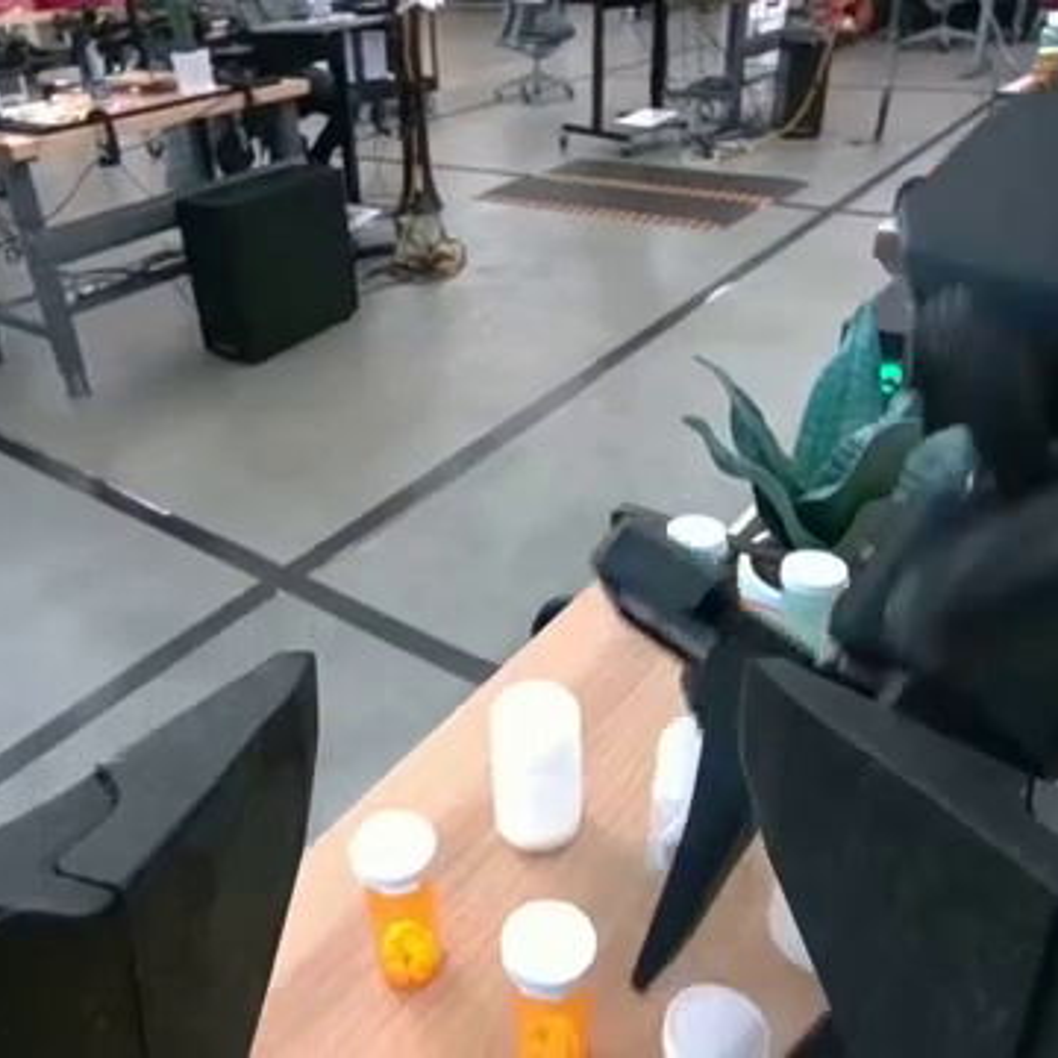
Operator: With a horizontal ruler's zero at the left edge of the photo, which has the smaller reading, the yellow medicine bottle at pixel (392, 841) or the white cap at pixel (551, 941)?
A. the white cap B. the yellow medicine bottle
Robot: B.
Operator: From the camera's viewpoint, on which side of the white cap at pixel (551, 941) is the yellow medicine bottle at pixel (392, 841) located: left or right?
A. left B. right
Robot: A.
